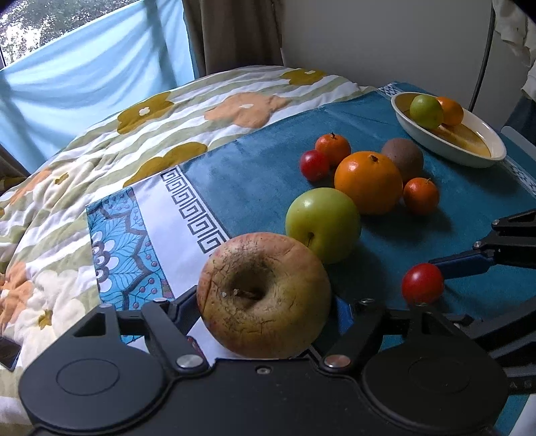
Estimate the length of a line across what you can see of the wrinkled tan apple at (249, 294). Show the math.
Real size ≈ 6.9 cm
Opposite edges: (196, 294), (331, 296)
Apparent size = √((331 − 196)² + (296 − 294)²) = 135 px
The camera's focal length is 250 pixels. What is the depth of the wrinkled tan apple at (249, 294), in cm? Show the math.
Distance from the camera = focal length × real size ÷ apparent size = 250 × 6.9 ÷ 135 = 12.8 cm
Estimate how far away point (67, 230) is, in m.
0.539
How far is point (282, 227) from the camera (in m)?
0.215
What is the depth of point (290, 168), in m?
0.265
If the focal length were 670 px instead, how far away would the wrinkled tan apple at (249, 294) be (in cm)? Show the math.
Distance from the camera = focal length × real size ÷ apparent size = 670 × 6.9 ÷ 135 = 34.2 cm
